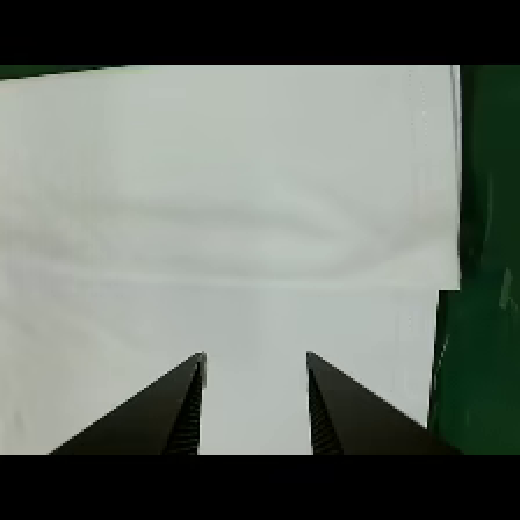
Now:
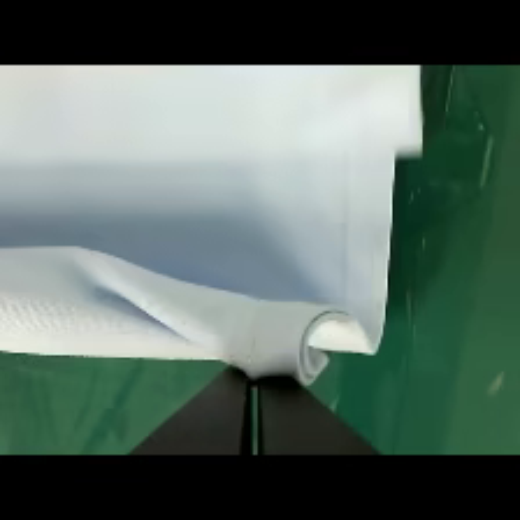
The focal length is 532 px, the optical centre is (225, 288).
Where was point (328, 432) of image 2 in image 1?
on the gripper
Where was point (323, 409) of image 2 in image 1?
on the gripper
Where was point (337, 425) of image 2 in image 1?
on the gripper
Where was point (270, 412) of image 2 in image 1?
on the gripper
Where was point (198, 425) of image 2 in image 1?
on the gripper
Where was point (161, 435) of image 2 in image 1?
on the gripper
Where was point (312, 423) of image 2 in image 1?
on the gripper
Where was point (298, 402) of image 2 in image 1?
on the gripper
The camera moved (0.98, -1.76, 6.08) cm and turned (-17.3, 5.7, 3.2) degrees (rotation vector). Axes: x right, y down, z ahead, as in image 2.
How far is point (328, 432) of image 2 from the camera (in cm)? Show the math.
In image 1: it moves with the camera, so can't triangulate
Depth ~ 11.1 cm
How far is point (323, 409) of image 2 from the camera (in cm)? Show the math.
In image 1: it moves with the camera, so can't triangulate
Depth ~ 12.3 cm
